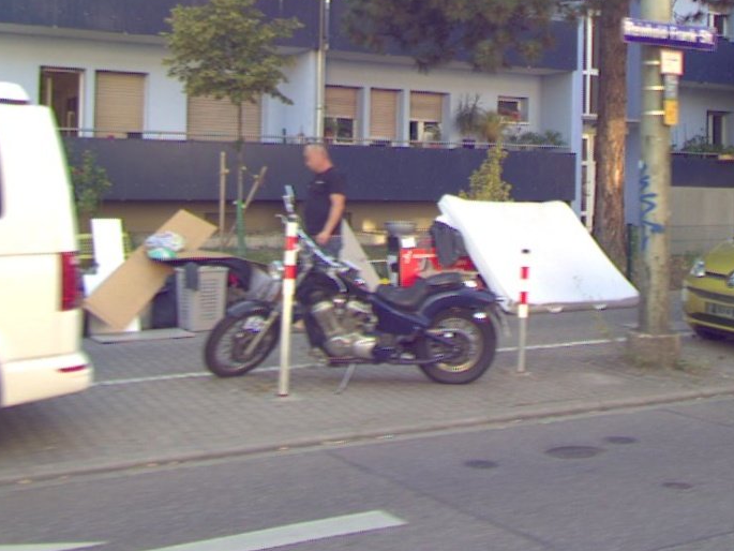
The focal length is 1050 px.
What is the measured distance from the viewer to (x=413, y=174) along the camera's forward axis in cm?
2097

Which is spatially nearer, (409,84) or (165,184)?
(165,184)

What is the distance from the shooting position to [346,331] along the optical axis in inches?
312

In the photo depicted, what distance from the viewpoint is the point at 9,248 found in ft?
18.9

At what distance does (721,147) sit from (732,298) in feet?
55.3

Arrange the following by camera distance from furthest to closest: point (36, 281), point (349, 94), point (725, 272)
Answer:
point (349, 94), point (725, 272), point (36, 281)

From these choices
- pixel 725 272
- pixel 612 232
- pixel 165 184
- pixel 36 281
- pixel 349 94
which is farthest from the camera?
pixel 349 94

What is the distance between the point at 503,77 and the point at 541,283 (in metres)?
12.1

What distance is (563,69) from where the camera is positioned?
75.3 feet

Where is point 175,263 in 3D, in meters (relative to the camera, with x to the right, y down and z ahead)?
(-1.87, -0.13, 10.32)

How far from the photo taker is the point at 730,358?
9.16 meters

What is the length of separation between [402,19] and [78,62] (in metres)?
7.73

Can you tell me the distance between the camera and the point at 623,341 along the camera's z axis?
8952 mm

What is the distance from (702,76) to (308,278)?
20.8 meters

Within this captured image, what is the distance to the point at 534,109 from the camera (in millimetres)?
23801

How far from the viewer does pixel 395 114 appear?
22.0 meters

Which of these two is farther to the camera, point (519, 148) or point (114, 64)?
point (519, 148)

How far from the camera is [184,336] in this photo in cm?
926

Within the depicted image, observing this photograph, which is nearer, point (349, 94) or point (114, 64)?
point (114, 64)

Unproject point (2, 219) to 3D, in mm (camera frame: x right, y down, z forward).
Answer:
(-1980, -304, 5748)

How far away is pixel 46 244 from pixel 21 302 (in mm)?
328

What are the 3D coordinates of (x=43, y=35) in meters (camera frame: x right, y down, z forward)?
(-5.65, -4.03, 18.15)

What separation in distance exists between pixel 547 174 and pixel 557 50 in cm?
259
